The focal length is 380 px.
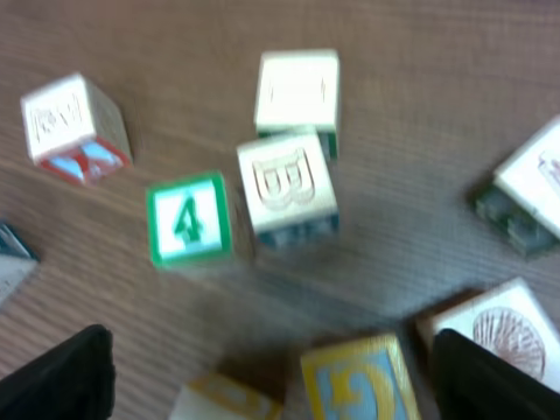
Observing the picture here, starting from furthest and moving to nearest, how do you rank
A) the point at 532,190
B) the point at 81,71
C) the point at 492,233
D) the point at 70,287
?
the point at 81,71 > the point at 70,287 > the point at 492,233 > the point at 532,190

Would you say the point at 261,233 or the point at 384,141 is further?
the point at 384,141

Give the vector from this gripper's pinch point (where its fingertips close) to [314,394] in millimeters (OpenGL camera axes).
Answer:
(10, -20, -16)

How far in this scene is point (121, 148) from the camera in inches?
6.68

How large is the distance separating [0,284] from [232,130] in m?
0.120

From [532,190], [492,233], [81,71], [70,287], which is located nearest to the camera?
[532,190]

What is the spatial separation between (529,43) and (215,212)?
15.3 centimetres

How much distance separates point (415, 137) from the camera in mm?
159

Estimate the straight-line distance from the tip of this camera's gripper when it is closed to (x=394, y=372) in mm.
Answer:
38

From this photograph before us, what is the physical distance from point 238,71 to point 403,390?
0.494 feet

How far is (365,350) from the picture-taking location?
4.42 inches

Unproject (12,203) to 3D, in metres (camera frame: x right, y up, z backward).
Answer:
(-0.131, 0.003, -0.183)

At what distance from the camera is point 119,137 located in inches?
6.78

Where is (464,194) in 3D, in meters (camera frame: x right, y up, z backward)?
(0.073, 0.006, -0.149)

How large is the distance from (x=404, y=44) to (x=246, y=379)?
159 mm

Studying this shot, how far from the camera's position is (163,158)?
17.6cm

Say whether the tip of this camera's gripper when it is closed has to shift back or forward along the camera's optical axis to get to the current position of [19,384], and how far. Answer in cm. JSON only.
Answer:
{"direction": "back", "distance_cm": 3.0}

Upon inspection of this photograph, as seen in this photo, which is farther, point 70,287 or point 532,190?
point 70,287

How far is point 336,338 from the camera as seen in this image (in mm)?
142

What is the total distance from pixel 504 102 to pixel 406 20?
0.059 m

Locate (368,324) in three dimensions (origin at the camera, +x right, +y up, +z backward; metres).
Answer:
(0.033, -0.043, -0.141)

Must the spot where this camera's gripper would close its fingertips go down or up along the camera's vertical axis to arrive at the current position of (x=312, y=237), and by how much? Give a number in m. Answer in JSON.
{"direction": "up", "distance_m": 0.024}

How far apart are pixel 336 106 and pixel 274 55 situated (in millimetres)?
63

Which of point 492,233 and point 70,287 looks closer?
point 492,233

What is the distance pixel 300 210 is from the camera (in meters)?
0.126

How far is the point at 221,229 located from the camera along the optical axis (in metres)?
0.129

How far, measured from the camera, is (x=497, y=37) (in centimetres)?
16.6
